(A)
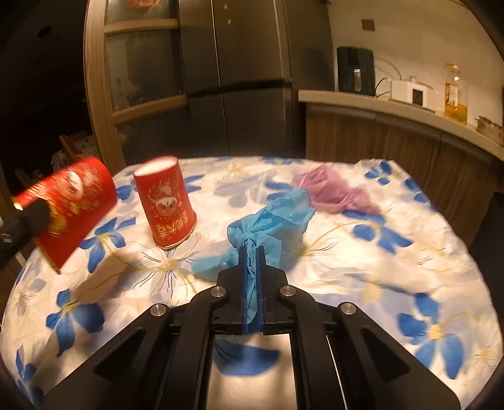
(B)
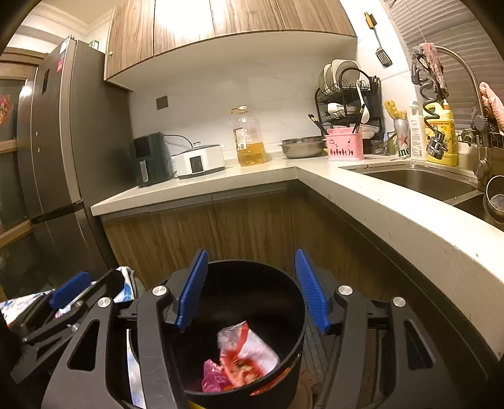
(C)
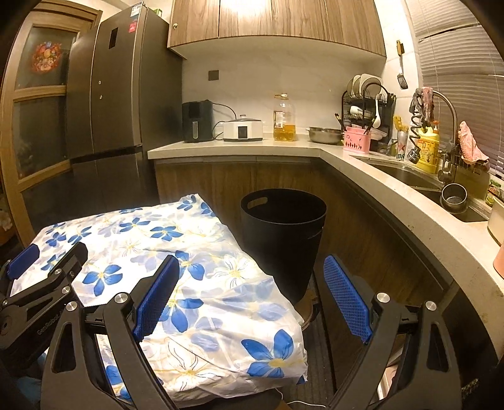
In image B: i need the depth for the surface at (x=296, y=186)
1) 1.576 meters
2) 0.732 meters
2) 0.732 meters
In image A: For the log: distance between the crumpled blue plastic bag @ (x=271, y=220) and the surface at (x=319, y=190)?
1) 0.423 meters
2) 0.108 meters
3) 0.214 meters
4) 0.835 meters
2) 0.108 meters
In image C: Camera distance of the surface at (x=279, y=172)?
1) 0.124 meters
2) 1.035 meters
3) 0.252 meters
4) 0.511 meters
2) 1.035 meters
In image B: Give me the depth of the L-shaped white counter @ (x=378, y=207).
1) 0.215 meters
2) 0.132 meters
1) 0.215 meters
